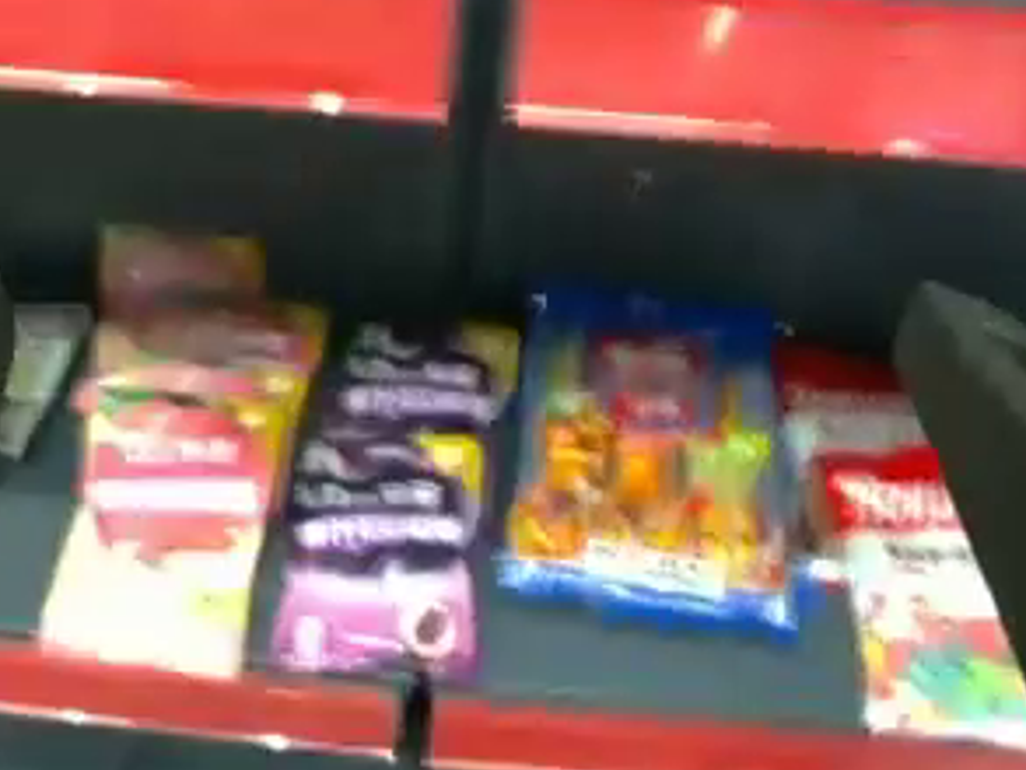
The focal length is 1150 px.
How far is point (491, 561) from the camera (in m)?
0.635
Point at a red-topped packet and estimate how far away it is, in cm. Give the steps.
Location: (943, 680)
Endpoints: (895, 454), (957, 738)
Size in pixels = √((957 - 895)² + (738 - 454)²) = 291 px
True size ≈ 15.7 cm
Depth = focal length × true size / size in pixels = 1150 × 15.7 / 291 = 62.0 cm
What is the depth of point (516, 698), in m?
0.594
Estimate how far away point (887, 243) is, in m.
0.721
